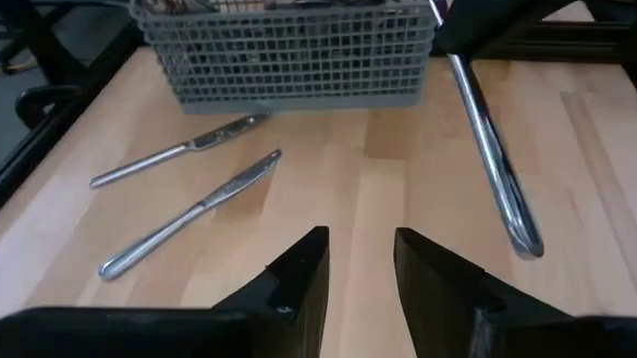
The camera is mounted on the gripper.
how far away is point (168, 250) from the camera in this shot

33.3 cm

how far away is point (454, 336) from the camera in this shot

6.4 cm

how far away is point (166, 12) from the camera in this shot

34.0 cm

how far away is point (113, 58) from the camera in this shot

52.4 cm

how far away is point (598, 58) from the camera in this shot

46.4 cm

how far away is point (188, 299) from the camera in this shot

30.1 cm

